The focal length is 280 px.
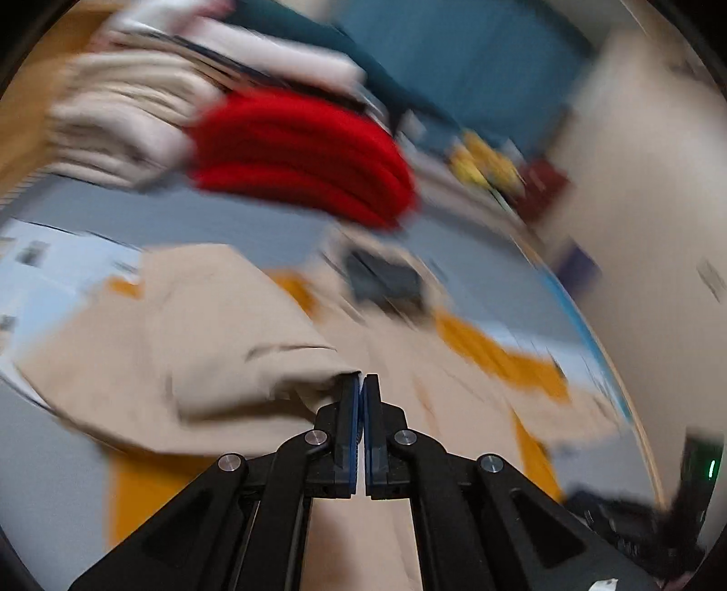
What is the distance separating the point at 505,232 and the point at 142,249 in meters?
1.485

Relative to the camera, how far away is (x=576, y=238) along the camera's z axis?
3.687ft

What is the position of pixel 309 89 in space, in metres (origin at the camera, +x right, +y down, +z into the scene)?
(-0.125, -0.528, 0.513)

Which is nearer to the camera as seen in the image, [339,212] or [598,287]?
[339,212]

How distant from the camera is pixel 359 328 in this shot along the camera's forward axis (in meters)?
0.406

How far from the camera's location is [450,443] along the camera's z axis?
32.6 cm

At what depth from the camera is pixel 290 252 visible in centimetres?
50.7

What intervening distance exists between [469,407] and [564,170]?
165.4 centimetres

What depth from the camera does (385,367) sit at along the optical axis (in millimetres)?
377

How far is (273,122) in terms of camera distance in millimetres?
461

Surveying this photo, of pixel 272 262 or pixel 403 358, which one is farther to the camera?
pixel 272 262

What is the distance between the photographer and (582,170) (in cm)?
106.4

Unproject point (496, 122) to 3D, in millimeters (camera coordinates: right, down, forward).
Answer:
(931, -1285, 1453)

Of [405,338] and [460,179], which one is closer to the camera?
[405,338]

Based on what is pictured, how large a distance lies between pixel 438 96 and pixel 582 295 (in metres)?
1.455

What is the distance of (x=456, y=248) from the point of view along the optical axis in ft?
2.788

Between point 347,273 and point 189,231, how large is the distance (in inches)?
12.15
